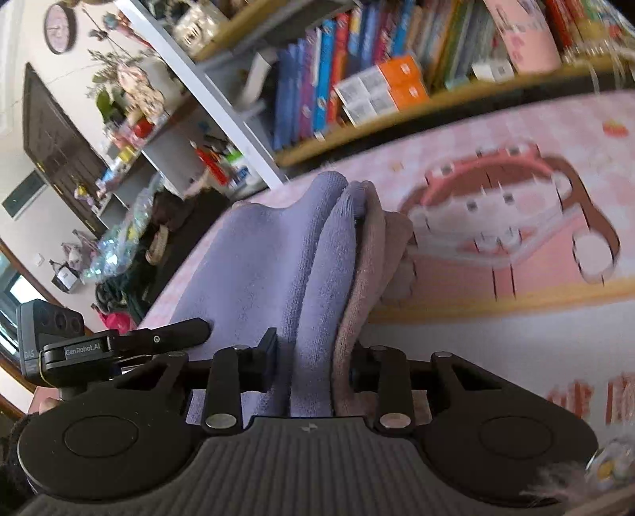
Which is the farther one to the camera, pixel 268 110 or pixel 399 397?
pixel 268 110

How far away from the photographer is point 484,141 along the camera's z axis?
0.973 feet

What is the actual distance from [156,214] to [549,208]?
76.2 centimetres

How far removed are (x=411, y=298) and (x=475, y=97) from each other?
0.35 m

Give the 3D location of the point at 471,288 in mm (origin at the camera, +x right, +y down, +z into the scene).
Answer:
(116, 17, 187)

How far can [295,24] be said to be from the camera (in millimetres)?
458

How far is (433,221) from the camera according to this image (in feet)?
0.85

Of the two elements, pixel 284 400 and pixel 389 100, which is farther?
pixel 389 100

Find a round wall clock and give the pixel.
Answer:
(59, 27)

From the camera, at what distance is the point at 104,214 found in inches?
48.91

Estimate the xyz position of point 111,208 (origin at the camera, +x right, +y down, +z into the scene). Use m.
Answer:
(-0.969, -0.274, 1.213)

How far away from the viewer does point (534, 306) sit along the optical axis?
0.14 metres

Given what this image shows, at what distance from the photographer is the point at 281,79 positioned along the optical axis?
516 millimetres

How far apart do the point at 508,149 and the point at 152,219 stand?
0.75m

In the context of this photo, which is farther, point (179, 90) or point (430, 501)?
point (179, 90)

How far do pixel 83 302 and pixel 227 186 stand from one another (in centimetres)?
220.5

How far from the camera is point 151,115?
0.58 meters

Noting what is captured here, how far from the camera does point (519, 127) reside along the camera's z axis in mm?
272
